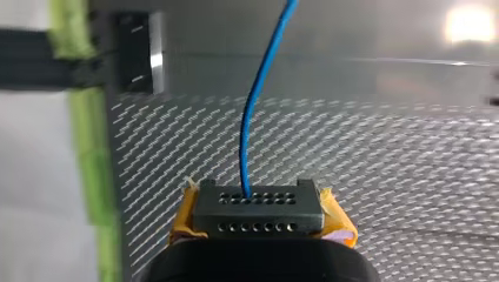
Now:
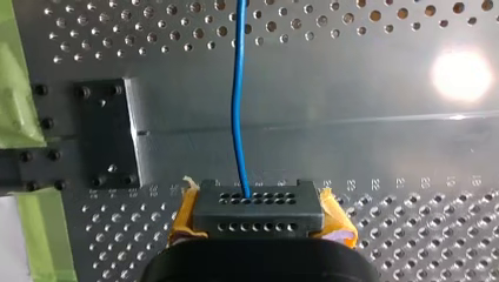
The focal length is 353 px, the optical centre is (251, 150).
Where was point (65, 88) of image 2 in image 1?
[108, 16]
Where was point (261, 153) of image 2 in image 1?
[245, 76]
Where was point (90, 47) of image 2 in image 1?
out of view
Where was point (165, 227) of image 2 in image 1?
[175, 123]
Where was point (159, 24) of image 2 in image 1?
out of view
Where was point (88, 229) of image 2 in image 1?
[121, 120]
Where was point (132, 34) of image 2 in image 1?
out of view
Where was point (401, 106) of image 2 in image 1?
[341, 50]
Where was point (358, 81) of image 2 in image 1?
[314, 30]
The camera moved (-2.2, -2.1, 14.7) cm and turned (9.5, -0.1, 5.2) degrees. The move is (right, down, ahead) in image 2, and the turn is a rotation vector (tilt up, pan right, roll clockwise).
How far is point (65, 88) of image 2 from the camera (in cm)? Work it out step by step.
In image 1: (108, 16)
Lens distortion: small
Corrected for the turn = (108, 16) rotated by (-9.5, 0.1, -5.2) degrees = (107, 92)
Shift in x = 107 - 65 = 42 px
Pixels from centre = 107 - 251 = -144 px
Depth = (focal length · move right - pixels from centre · move ahead) / shift = (353 · (-2.2) - (-144) · 14.7) / 42 = (-776.6 - (-2116.8)) / 42 = 1340.2 / 42 = 31.9 cm
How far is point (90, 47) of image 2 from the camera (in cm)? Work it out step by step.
In image 1: out of view, so can't triangulate
Estimated depth ≈ 30.7 cm
